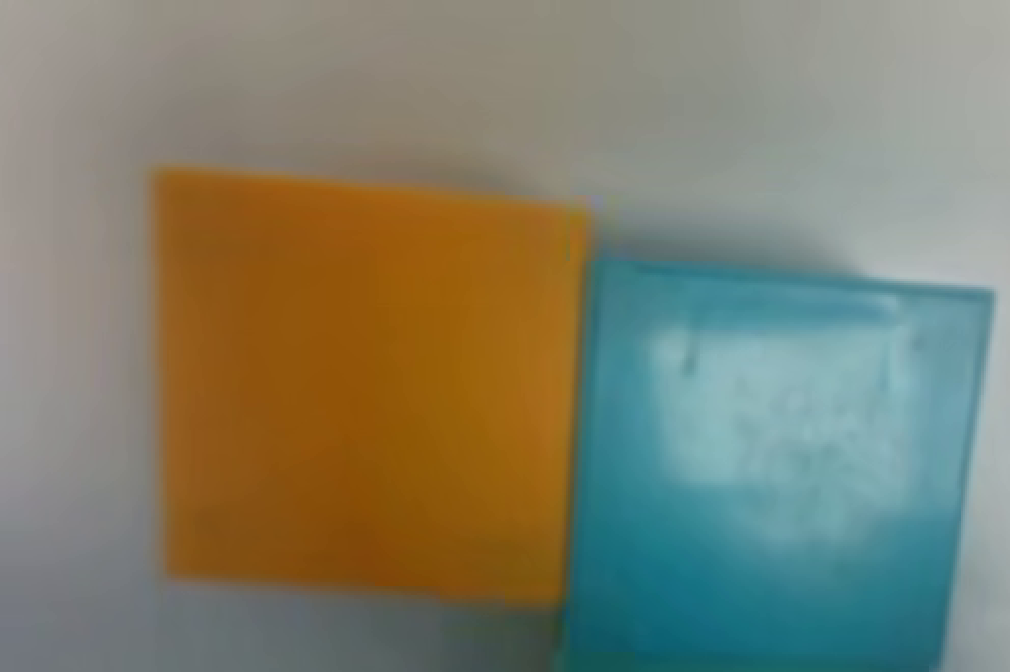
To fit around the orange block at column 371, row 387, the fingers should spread 3.9 centimetres.
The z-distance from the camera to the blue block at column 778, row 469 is 12.3 centimetres.
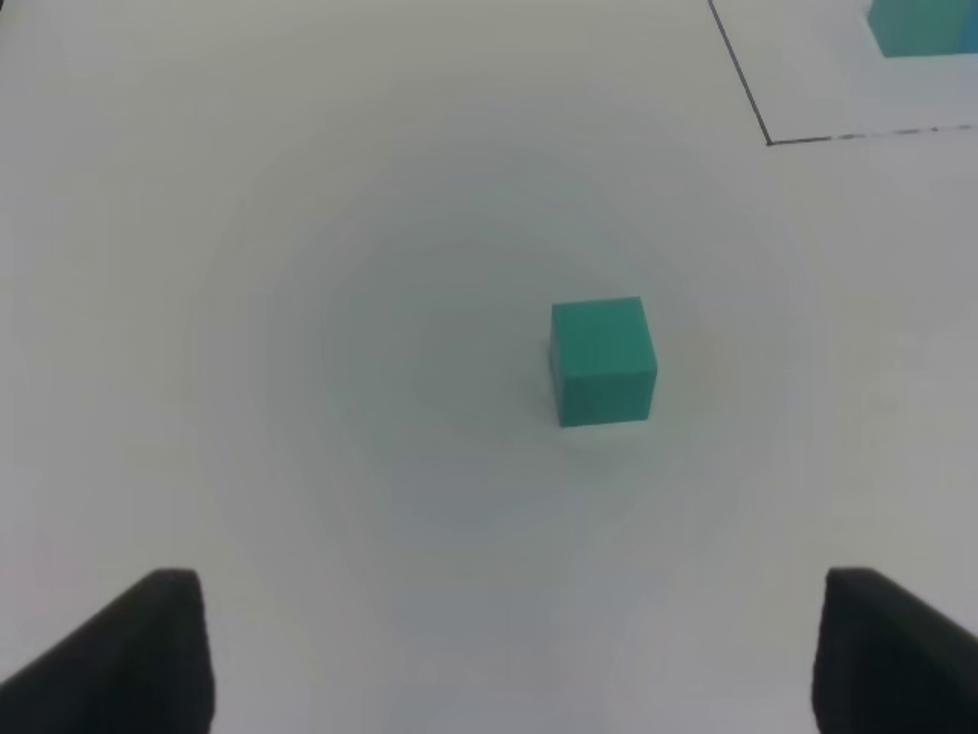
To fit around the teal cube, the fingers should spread 4.3 centimetres.
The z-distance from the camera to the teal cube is 39.4 centimetres.
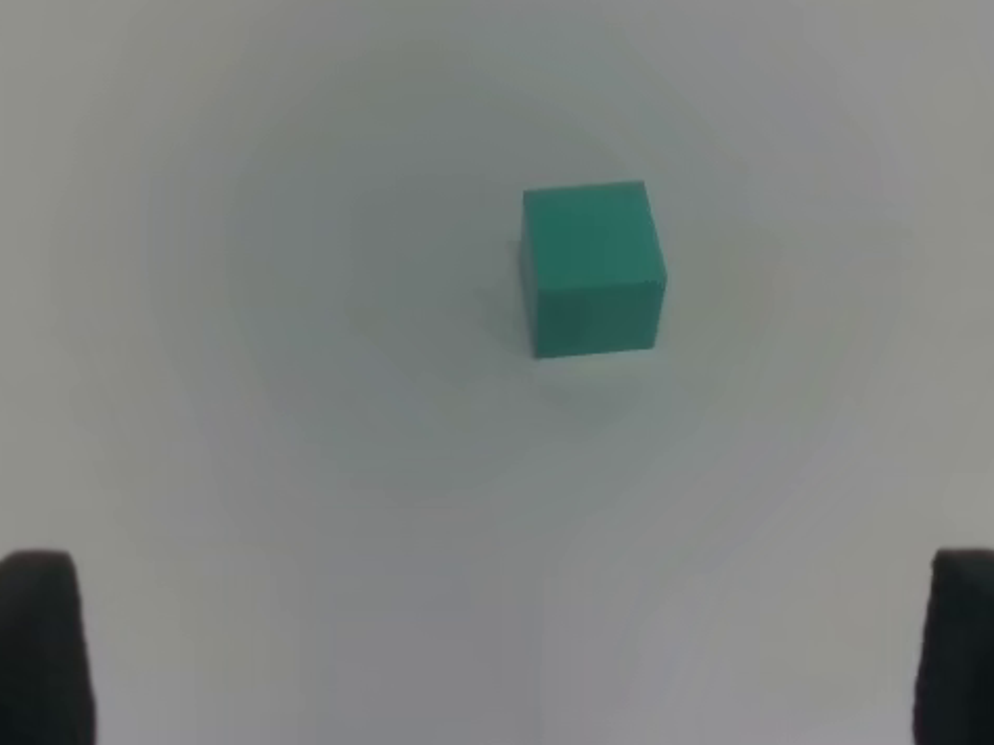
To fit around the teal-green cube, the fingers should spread 4.3 centimetres.
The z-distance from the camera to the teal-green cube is 39.5 centimetres.
